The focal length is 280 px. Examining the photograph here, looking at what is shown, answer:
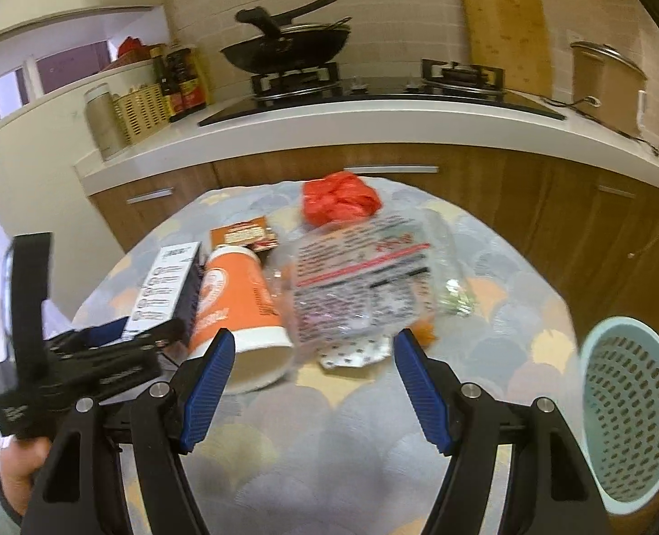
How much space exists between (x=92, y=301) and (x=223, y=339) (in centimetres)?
33.8

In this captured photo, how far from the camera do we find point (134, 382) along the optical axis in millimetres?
129

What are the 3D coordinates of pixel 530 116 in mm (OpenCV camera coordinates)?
(338, -248, 323)

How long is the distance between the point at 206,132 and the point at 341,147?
223 millimetres

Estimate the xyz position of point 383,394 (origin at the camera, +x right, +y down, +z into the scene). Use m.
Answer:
(0.040, 0.091, 0.183)

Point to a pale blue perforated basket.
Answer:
(627, 429)

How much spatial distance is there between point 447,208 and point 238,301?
274mm

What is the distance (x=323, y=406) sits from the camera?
7.19 inches

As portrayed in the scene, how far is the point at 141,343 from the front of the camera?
0.470ft

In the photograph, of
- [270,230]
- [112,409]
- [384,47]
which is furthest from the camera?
[384,47]

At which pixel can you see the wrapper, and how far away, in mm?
(359,275), 195 mm

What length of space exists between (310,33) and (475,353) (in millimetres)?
584

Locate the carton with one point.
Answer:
(166,284)

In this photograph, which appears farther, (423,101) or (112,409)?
(423,101)

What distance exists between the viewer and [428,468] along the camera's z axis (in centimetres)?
14.0

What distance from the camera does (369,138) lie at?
0.367 metres

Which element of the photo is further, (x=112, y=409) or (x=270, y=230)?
(x=270, y=230)

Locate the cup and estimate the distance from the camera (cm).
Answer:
(239,316), 17.9 cm

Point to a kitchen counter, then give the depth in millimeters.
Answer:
(364, 130), 359 millimeters

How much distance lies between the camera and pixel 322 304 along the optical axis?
195 mm

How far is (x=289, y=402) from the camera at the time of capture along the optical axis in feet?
0.613

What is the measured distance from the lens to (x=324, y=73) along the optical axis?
0.562 m
